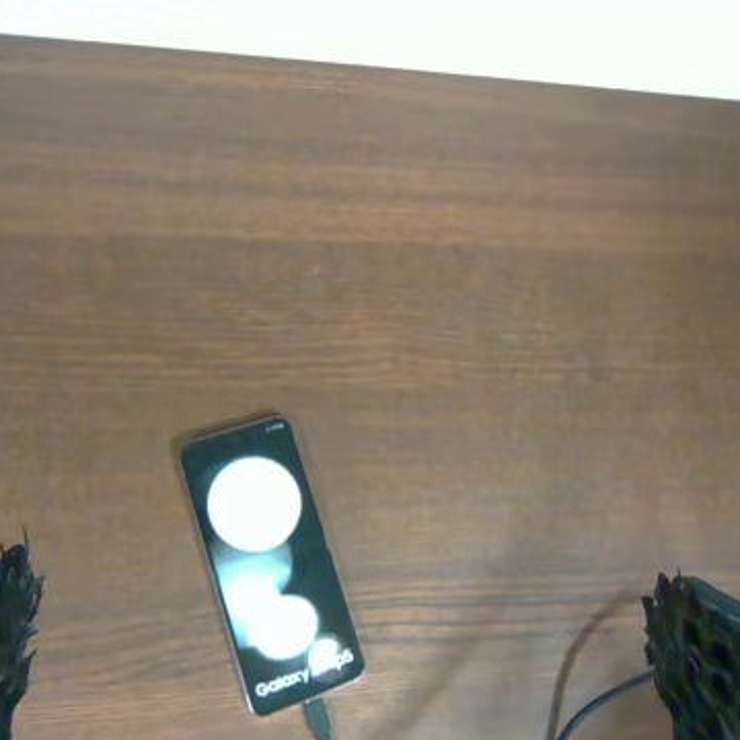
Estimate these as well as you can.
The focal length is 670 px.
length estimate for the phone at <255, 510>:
166 millimetres
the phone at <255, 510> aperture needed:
71 millimetres
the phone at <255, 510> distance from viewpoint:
407 millimetres
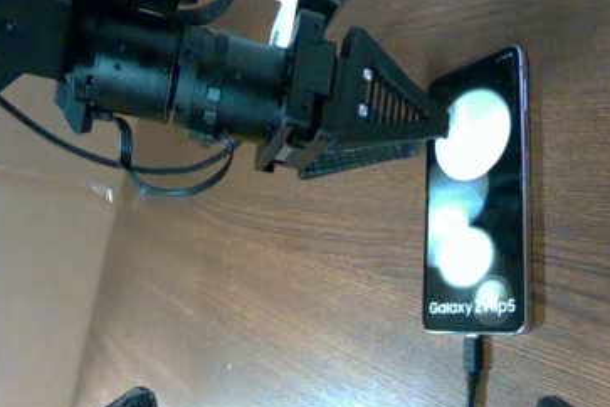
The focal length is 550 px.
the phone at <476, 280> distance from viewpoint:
308 millimetres
